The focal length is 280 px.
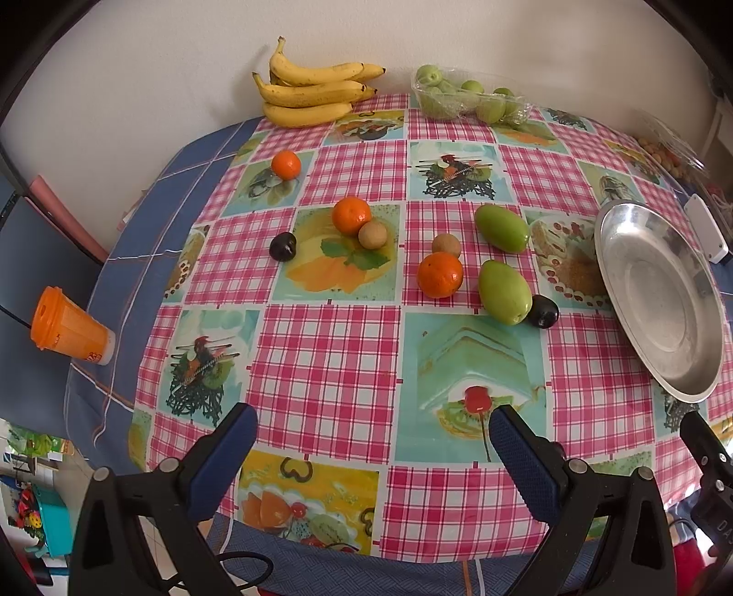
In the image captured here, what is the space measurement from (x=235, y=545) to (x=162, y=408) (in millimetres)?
155

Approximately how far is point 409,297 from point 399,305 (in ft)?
0.035

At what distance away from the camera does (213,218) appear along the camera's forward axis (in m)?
0.322

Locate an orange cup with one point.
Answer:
[69, 328]

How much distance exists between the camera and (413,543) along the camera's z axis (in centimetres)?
15.1

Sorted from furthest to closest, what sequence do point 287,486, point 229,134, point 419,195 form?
point 229,134
point 419,195
point 287,486

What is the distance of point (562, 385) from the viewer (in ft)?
0.591

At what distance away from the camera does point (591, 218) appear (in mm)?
235

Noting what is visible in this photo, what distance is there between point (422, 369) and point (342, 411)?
67 millimetres

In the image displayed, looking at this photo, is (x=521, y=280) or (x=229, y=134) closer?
(x=521, y=280)

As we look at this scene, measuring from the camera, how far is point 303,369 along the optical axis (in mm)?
219

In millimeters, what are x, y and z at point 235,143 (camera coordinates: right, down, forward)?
(-262, -345, 417)

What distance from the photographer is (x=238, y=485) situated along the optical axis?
18.5 centimetres

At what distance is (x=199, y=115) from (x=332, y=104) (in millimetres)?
375

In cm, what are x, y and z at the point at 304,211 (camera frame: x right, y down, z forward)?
(-7.5, -12.4, 29.1)

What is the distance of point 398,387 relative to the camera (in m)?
0.202

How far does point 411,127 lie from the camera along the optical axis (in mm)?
332

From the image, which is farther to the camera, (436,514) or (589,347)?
(589,347)
